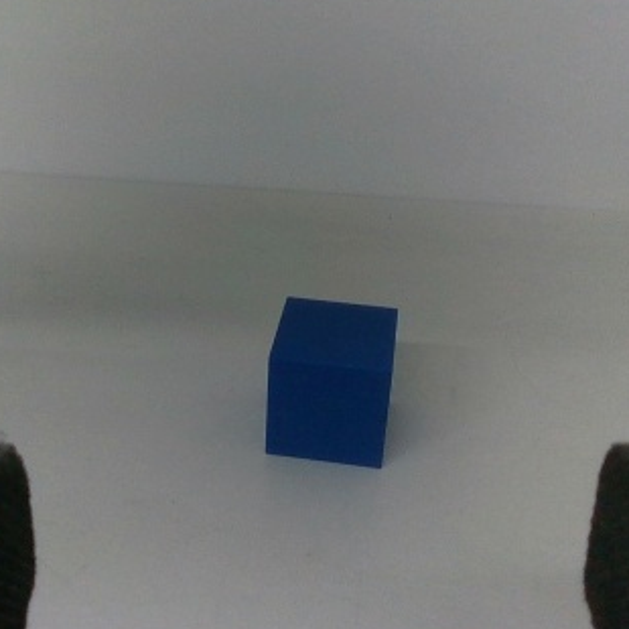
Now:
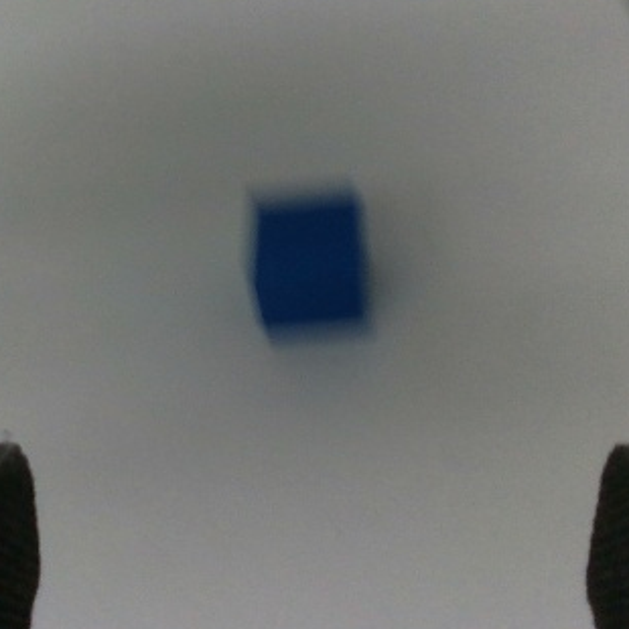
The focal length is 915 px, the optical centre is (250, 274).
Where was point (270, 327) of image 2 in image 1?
[273, 441]
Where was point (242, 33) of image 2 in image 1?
[295, 206]
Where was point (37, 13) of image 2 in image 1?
[105, 151]
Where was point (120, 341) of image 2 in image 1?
[109, 423]
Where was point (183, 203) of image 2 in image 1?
[206, 320]
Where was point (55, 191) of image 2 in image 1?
[79, 287]
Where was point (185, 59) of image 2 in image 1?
[236, 214]
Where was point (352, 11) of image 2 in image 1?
[404, 209]
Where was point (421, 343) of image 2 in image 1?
[435, 487]
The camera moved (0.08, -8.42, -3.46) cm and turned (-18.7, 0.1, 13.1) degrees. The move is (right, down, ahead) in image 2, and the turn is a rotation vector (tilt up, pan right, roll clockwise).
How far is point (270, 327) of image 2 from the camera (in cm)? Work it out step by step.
Match in image 1: (273, 441)
Lens distortion: small
Without the rotation = (273, 441) rotated by (18.7, -0.1, -13.1) degrees = (274, 133)
Disparity in y = 133 − 327 = -194 px
Pixels from centre = 133 − 274 = -141 px
Depth = (focal length × move down − pixels from centre × move ahead) ÷ disparity = (915 × (-8.42) − (-141) × (-3.46)) ÷ (-194) = (-7704.3 − 487.86) ÷ (-194) = -8192.16 ÷ (-194) = 42.2 cm
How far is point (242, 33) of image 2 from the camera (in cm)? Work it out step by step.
Match in image 1: (295, 206)
Lens distortion: small
Without the rotation = (295, 206) rotated by (18.7, -0.1, -13.1) degrees = (243, -120)
Disparity in y = -120 − 33 = -153 px
Pixels from centre = -120 − 274 = -394 px
Depth = (focal length × move down − pixels from centre × move ahead) ÷ disparity = (915 × (-8.42) − (-394) × (-3.46)) ÷ (-153) = (-7704.3 − 1363.24) ÷ (-153) = -9067.54 ÷ (-153) = 59.3 cm
